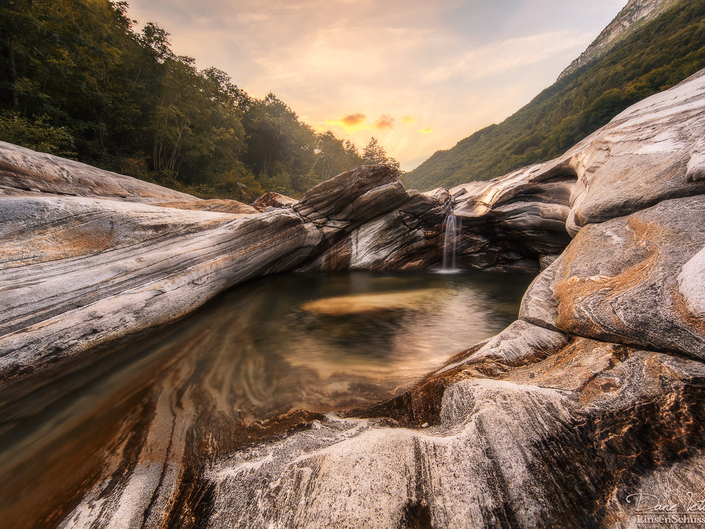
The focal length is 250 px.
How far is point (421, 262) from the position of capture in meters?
13.8

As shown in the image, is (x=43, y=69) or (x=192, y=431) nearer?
(x=192, y=431)

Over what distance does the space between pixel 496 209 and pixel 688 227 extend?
9.34 m

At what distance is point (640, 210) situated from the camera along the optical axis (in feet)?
12.9

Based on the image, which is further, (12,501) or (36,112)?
(36,112)

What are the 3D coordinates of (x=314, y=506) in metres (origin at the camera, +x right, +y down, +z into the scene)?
(-0.23, 1.43, 1.49)

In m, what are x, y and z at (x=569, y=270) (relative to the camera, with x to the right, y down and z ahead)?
(3.14, 0.08, 3.91)

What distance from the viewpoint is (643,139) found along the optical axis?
520cm

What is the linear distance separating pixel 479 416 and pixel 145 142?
24720mm

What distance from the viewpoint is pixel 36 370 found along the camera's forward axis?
296 cm

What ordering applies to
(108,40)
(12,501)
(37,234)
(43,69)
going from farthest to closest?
(108,40), (43,69), (37,234), (12,501)

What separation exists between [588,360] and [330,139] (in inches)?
1815

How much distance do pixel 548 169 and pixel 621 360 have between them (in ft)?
34.9

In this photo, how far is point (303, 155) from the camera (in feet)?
131

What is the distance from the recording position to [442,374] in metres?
2.93

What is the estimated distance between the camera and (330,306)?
658 centimetres

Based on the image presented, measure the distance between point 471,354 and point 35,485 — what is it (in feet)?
14.2

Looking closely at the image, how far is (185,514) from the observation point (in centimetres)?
154

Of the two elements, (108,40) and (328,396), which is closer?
(328,396)

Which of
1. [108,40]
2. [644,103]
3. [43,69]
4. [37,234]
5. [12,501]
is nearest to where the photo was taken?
[12,501]

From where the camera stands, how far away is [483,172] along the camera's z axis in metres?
51.4

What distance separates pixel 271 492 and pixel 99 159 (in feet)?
65.6

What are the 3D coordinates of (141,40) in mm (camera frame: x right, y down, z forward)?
(-14775, -15567, 16812)
